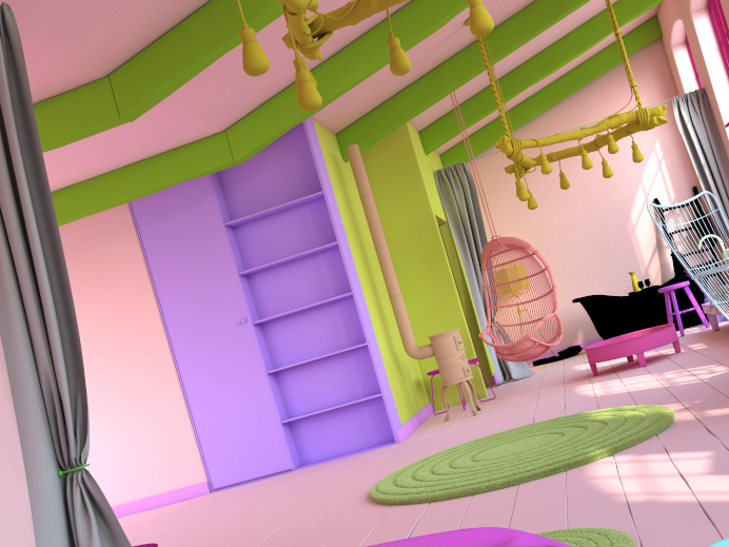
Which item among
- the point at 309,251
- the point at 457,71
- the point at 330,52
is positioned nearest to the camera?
the point at 330,52

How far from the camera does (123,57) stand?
568 cm

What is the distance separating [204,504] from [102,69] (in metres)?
3.86

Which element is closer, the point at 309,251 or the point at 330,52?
the point at 330,52

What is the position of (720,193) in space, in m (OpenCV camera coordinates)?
(4.17, -0.93, 11.04)

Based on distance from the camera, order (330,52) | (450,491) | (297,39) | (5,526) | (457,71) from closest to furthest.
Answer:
(5,526), (297,39), (450,491), (330,52), (457,71)

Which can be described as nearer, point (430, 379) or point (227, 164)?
point (227, 164)

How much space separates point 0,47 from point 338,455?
538 centimetres

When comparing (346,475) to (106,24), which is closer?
(106,24)

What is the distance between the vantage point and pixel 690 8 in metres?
10.8

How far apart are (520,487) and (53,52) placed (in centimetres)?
343

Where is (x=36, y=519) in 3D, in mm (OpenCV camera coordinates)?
(-1322, 988, 3708)

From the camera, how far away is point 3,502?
3.57m

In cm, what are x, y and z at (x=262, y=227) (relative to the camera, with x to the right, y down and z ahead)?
(-95, -43, 874)

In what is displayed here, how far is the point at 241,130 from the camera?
304 inches

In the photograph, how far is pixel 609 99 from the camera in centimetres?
1319

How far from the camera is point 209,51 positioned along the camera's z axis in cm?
563

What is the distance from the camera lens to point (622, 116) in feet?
28.3

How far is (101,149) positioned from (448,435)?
142 inches

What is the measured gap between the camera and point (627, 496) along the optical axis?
3877mm

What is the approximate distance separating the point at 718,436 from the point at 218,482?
203 inches

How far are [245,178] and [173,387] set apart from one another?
206cm

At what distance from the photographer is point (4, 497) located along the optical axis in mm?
3580
